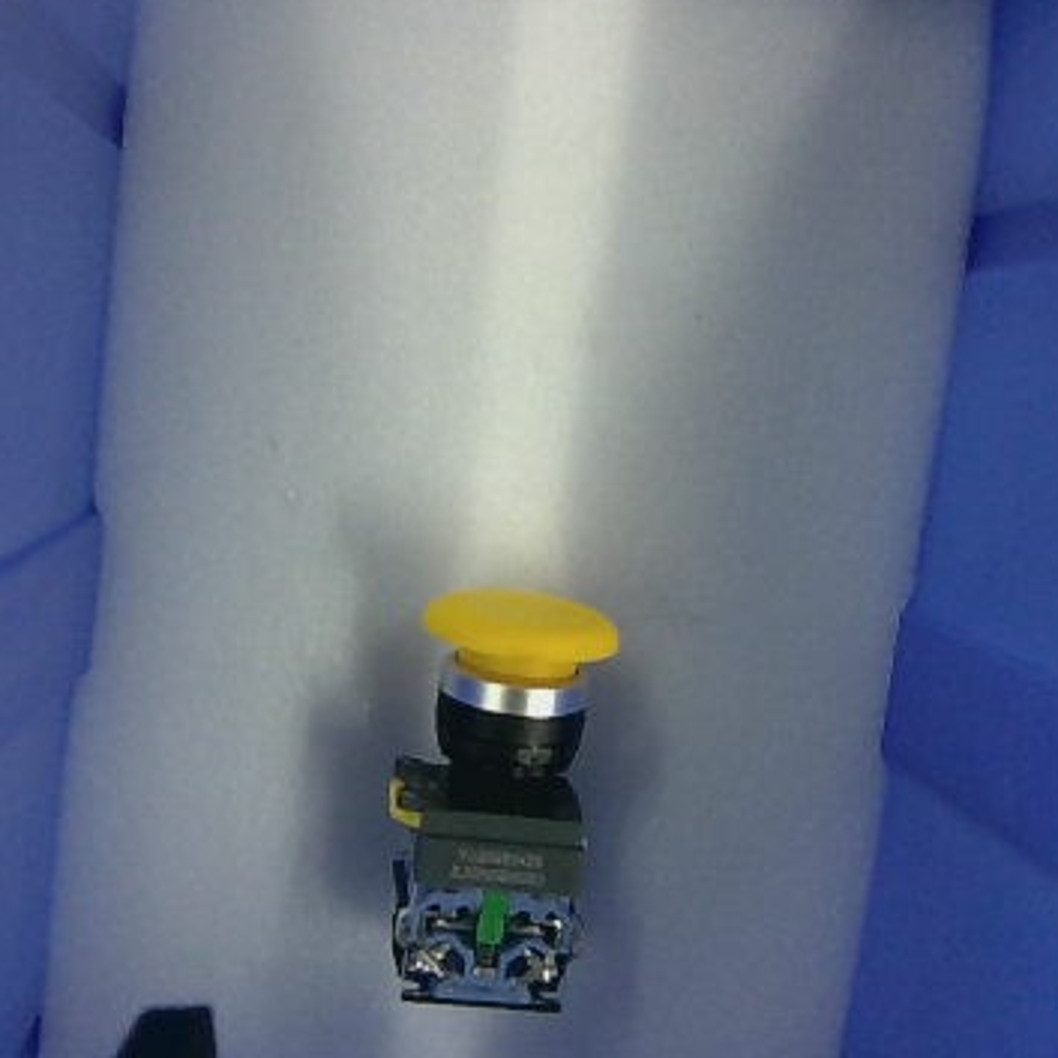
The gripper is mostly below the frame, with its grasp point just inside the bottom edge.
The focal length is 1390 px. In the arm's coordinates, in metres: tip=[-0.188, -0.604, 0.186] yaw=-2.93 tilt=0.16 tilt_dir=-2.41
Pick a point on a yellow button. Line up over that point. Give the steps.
Yellow button: pixel (511, 783)
Spot straight below the gripper: (514, 812)
Offset right in the picture: about 0.000 m
Offset up in the picture: about 0.005 m
Picture right, in the arm's axes = (cos(yaw), sin(yaw)) = (cos(-2.93), sin(-2.93)) = (-0.978, -0.210)
Picture up, in the arm's axes = (-sin(yaw), cos(yaw)) = (0.210, -0.978)
Move = offset right * picture right + offset up * picture up = 0.000 * (-0.978, -0.210) + 0.005 * (0.210, -0.978) = (0.001, -0.005) m
New position = tip + move = (-0.188, -0.604) + (0.001, -0.005) = (-0.187, -0.609) m
Length of the move = sqrt(0.001^2 + (-0.005)^2) = 0.005 m
Lined up before the move (within 0.02 m)? 0.005 < 0.02, so yes
